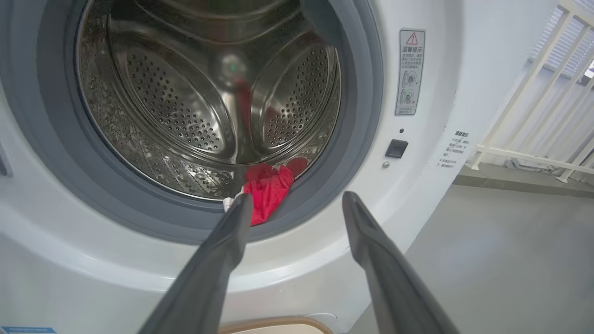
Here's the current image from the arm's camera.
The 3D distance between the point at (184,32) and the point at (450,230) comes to 109 cm.
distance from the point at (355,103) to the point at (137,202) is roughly 26 cm
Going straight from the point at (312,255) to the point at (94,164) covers 28 cm.
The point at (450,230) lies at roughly 89 cm from the camera.
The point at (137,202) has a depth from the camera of 25 cm.
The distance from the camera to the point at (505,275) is 73 cm.
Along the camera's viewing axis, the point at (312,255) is 32 cm out.
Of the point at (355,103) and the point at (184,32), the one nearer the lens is the point at (355,103).
